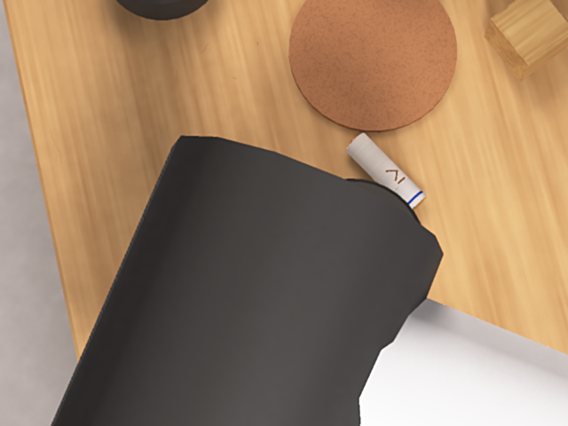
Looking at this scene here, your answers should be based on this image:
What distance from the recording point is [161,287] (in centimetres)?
38.2

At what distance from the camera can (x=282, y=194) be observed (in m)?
0.381

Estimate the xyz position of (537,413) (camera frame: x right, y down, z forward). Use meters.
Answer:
(0.061, 0.048, 0.400)

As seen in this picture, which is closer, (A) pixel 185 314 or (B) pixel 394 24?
(A) pixel 185 314

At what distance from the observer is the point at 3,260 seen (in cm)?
154.1

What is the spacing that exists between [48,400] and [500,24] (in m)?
0.742

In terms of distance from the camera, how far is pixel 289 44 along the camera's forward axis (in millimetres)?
937

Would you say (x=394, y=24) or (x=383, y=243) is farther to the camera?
(x=394, y=24)

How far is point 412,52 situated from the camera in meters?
0.936

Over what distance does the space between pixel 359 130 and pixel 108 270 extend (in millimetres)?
159

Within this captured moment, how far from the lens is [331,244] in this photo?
1.247ft

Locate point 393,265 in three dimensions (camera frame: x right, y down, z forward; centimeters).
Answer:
(2.6, 1.2, 38.9)

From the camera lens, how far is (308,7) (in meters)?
0.942

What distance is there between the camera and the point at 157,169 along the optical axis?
925 mm

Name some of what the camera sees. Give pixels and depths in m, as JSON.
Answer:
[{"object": "battery", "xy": [384, 169], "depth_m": 0.911}, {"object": "block", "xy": [528, 35], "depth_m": 0.908}]

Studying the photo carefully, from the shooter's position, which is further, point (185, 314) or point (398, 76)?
point (398, 76)

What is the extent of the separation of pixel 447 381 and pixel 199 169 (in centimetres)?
7.7

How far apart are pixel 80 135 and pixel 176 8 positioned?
0.089 metres
